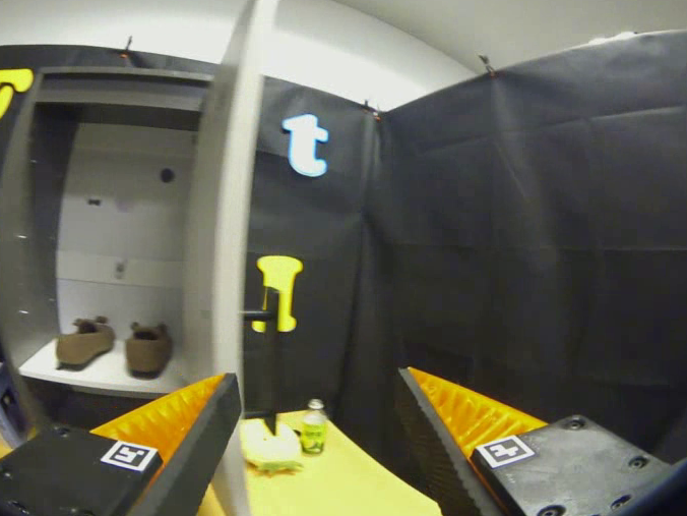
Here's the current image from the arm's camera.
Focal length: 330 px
The camera's distance to the spot at pixel <425, 239> comes out to 95.2 centimetres.
The depth of the spot at pixel <68, 300> is 57.7 centimetres.
The spot at pixel <37, 239> appears at a camera distance of 45.7 centimetres.
